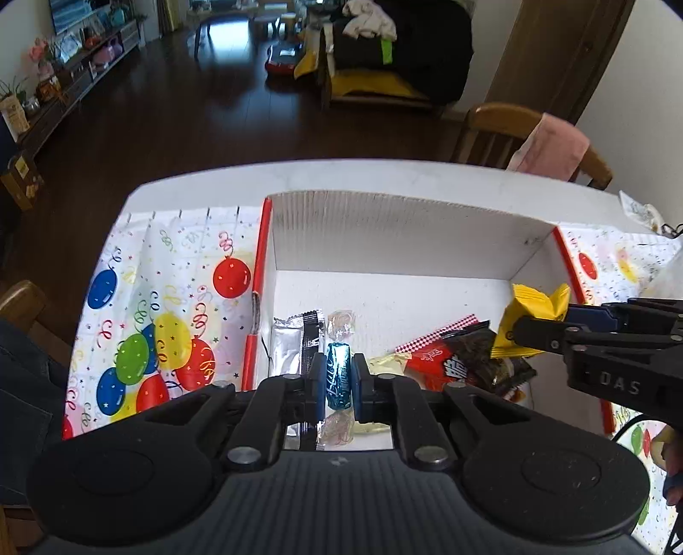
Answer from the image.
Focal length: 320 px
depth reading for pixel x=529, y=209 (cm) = 42.6
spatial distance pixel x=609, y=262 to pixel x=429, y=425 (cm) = 54.8
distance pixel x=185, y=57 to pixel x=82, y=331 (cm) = 323.8
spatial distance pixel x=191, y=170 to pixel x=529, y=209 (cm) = 151.4
